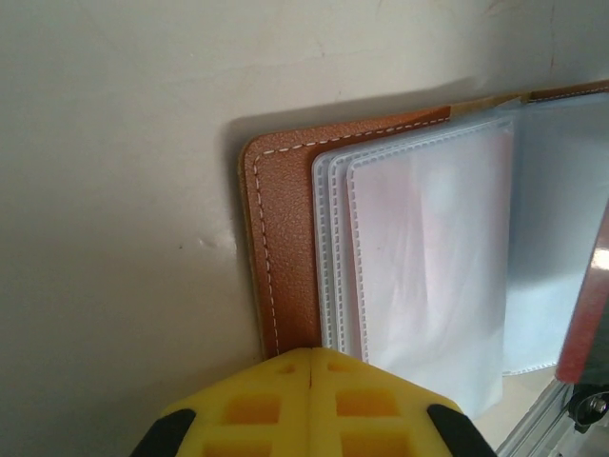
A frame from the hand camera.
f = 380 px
### which is deeper pixel column 135, row 244 or pixel column 414, row 222
pixel column 414, row 222

### Pixel column 321, row 73 — depth? In inches, please.
3.0

### i need the depth for pixel column 367, row 216
In inches, please.
3.3

### What's the straight distance from pixel column 513, row 48 over to pixel column 135, row 244? In inches, please.
4.7

